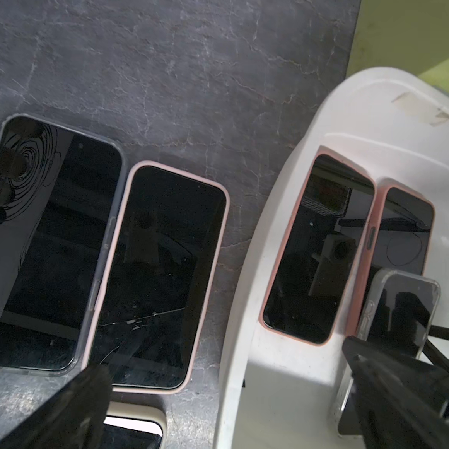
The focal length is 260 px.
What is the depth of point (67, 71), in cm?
17.7
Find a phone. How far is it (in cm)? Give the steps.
Pixel: (153, 297)
Endpoints: (105, 269), (209, 293)
Apparent size = sqrt((209 - 105)**2 + (293 - 269)**2) = 107 px
Actual size ~ 7.5 cm
Distance from the camera = focal length * actual size / apparent size = 260 * 7.5 / 107 = 18.2 cm
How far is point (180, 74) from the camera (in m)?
0.199
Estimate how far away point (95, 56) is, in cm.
18.2
